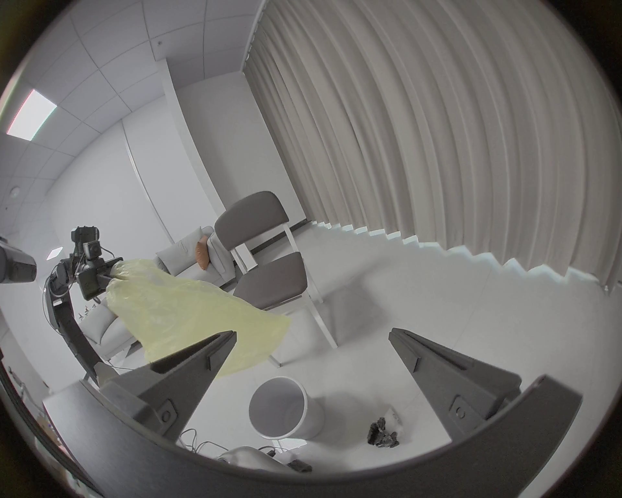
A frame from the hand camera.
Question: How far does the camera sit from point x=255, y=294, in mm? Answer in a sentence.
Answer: The camera is separated from point x=255, y=294 by 674mm.

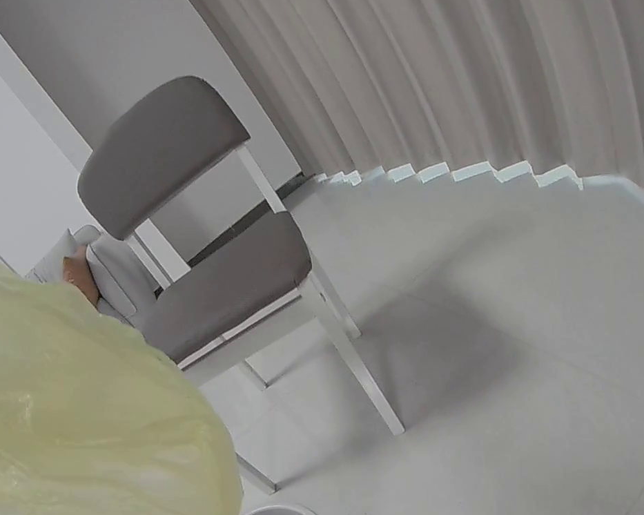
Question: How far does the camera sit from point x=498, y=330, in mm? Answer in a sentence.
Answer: The camera is separated from point x=498, y=330 by 783mm.

